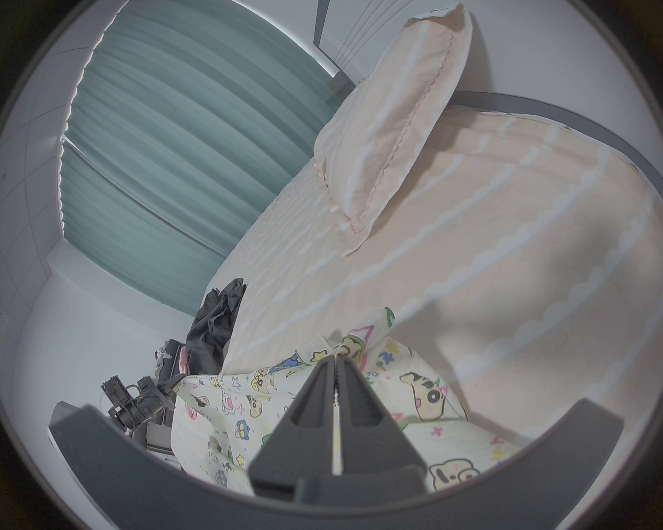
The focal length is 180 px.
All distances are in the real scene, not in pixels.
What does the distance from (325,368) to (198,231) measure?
1855 mm

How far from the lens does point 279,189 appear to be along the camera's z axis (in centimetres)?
134.8

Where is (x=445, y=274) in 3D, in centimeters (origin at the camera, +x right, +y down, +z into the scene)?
(11.8, 1.0, 16.6)

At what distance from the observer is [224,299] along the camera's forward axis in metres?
0.58

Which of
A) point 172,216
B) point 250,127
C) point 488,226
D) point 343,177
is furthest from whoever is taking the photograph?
point 172,216

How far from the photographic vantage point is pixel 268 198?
1376mm

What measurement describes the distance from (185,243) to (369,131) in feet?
6.36

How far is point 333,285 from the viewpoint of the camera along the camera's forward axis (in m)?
0.28

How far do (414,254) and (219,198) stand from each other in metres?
1.58

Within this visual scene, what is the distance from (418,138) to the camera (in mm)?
215

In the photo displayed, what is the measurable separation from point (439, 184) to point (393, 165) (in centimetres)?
7.4

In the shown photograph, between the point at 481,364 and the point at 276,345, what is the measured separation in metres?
0.30

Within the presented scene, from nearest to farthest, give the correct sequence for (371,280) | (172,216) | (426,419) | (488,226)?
(426,419) < (488,226) < (371,280) < (172,216)

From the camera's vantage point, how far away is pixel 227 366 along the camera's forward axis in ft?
1.34

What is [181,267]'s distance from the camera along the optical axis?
160.5 centimetres

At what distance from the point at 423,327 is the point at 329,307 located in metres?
0.14

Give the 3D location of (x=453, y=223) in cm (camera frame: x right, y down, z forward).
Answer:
(14.5, -5.0, 18.3)

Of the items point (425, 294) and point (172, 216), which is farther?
point (172, 216)

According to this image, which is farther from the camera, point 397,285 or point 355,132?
point 355,132

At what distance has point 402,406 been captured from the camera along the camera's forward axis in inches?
4.45

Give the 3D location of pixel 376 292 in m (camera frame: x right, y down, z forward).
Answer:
(0.057, 0.034, 0.217)

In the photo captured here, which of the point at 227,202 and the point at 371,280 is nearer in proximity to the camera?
the point at 371,280

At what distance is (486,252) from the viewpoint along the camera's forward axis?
0.468 feet
